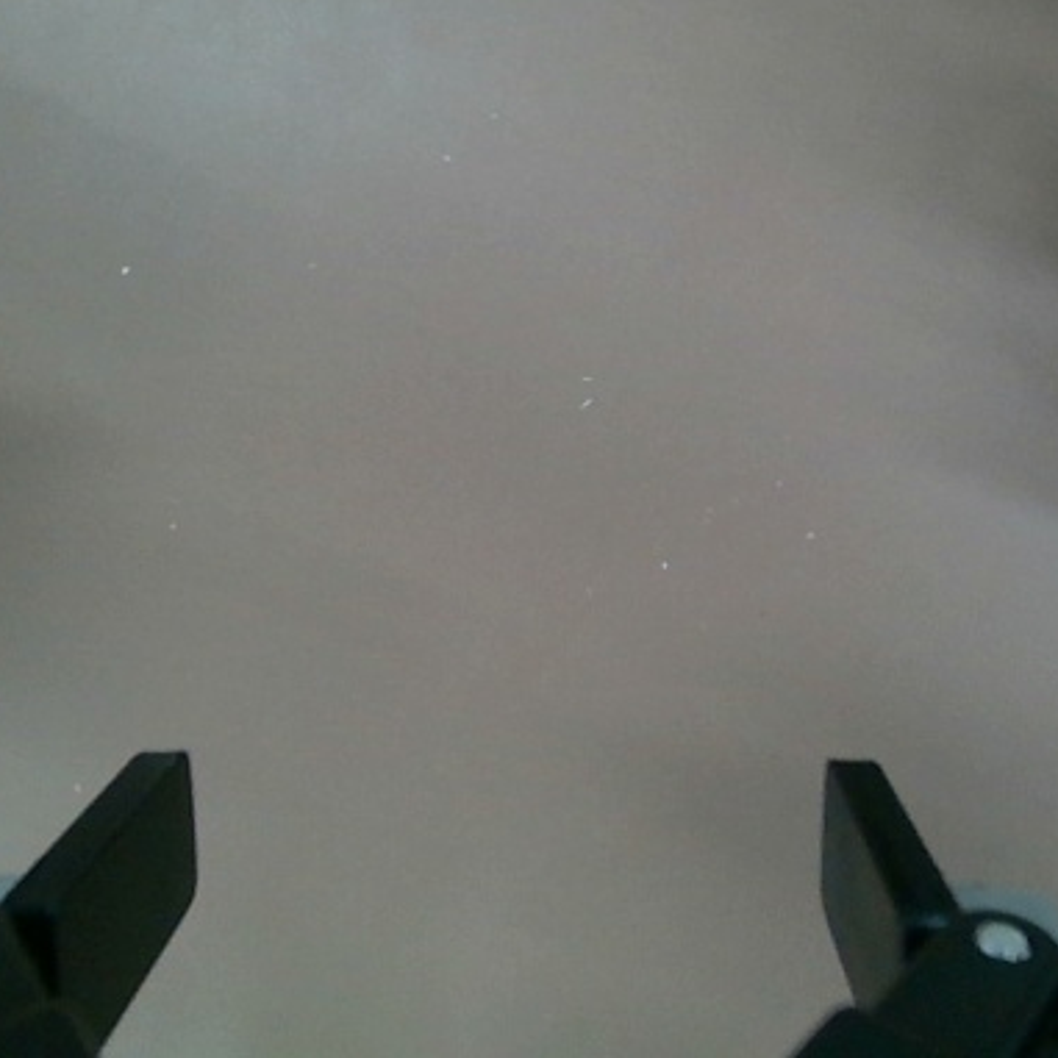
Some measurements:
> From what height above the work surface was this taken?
It's 60.5 centimetres up.
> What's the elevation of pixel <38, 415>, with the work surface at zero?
Its height is 0.0 centimetres.
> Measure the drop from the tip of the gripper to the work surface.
The drop is 44.8 centimetres.
